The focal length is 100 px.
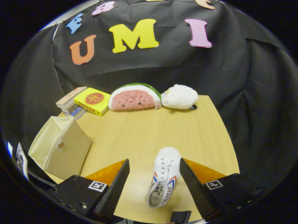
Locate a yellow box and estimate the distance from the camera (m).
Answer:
[92,100], 0.601 m

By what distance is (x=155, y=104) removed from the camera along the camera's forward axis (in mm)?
548

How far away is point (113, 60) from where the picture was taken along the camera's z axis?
2.264 feet

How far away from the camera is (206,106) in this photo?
52.6cm

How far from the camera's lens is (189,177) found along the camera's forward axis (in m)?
0.09

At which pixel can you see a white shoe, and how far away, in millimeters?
(164, 177), 212 millimeters

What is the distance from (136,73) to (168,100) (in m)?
0.40

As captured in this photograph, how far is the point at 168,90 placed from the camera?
51.5 centimetres

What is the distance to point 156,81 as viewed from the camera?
745mm

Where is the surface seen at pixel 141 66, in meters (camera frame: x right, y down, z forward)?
(-0.059, -0.378, 0.694)

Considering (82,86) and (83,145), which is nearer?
(83,145)

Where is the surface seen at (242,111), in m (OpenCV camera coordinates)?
(0.740, -0.016, 0.573)

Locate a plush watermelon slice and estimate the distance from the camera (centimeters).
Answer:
[135, 96], 51.9 centimeters

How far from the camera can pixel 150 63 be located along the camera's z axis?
672mm

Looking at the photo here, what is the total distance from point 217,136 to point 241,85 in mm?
656

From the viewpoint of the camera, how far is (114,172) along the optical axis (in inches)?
3.94

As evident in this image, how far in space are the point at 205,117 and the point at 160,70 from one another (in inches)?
18.88

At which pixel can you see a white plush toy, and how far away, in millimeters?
(179, 96), 462 millimeters

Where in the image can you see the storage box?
(59,148)

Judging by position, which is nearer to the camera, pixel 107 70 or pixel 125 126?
pixel 125 126

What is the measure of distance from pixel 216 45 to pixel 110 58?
2.667ft

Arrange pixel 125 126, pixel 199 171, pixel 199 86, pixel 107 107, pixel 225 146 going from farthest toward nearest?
pixel 199 86, pixel 107 107, pixel 125 126, pixel 225 146, pixel 199 171
